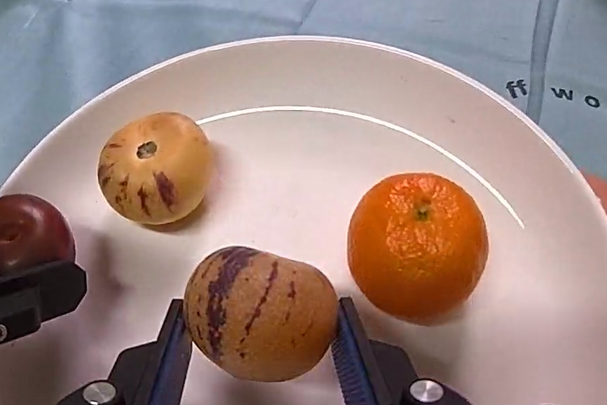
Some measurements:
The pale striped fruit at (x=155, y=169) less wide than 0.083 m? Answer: yes
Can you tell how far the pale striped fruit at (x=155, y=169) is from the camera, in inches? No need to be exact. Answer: 6
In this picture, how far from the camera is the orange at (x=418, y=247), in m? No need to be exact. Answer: 0.12
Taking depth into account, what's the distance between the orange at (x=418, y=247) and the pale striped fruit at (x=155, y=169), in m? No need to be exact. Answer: 0.09
